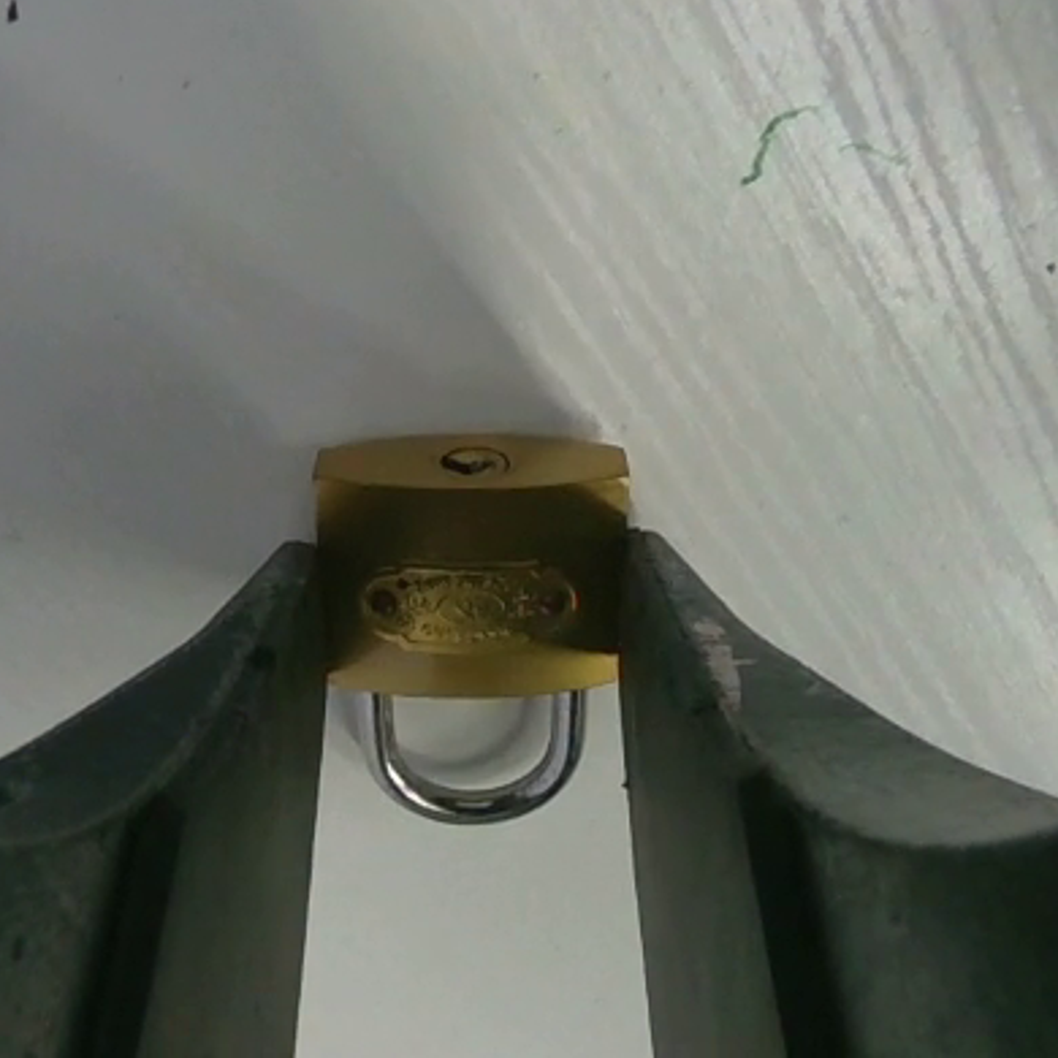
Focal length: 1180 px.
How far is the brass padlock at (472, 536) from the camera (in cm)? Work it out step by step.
True size ≈ 3.2 cm
Opposite edges: (472, 435), (472, 695)
Size in the image = 695 - 435 = 260 px
Depth = focal length × true size / size in the image = 1180 × 3.2 / 260 = 14.5 cm
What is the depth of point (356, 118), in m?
0.124
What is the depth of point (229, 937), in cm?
8.1
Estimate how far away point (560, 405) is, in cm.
14.0
